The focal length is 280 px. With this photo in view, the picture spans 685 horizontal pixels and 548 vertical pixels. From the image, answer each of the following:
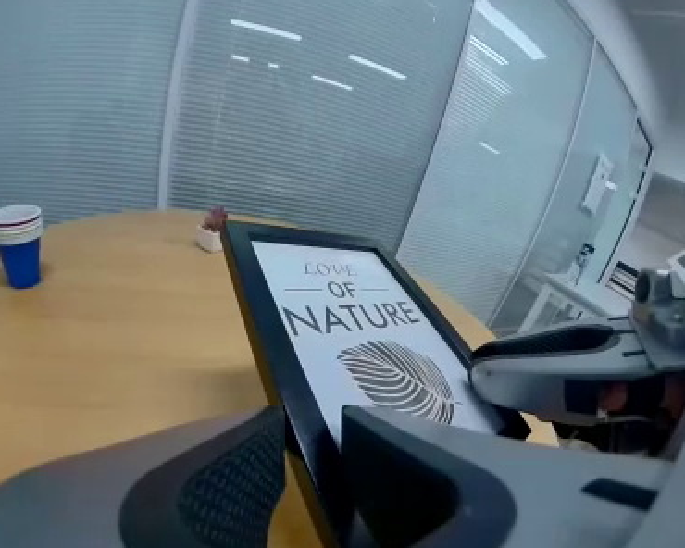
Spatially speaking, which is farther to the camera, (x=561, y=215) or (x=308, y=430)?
(x=561, y=215)

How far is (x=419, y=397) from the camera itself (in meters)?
0.144

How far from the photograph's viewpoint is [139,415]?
199mm

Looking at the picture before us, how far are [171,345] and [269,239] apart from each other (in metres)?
0.225

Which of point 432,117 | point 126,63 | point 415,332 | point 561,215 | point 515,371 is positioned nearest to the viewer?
point 515,371

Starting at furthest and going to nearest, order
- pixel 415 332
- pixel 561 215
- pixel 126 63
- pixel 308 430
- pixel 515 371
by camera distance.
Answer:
1. pixel 561 215
2. pixel 126 63
3. pixel 415 332
4. pixel 515 371
5. pixel 308 430

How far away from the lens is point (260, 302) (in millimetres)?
134

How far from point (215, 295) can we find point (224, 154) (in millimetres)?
775

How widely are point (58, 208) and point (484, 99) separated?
6.518 feet

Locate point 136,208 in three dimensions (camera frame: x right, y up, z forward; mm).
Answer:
(-801, 260, 907)

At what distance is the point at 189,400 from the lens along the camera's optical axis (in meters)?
0.235

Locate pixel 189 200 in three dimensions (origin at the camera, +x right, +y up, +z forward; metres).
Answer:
(-0.599, 0.292, 0.987)

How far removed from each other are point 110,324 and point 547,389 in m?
0.421

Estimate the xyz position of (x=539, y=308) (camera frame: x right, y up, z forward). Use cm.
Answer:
(110.1, -19.0, 140.4)

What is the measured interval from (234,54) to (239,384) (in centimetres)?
107.9

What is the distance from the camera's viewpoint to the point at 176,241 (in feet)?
1.785

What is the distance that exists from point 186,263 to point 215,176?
0.657m

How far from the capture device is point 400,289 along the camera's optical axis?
0.201 m

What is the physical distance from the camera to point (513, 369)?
13.8cm

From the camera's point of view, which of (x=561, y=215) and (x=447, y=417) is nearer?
(x=447, y=417)

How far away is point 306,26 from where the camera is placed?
829 millimetres

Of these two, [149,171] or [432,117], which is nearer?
[149,171]

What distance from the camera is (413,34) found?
962 millimetres
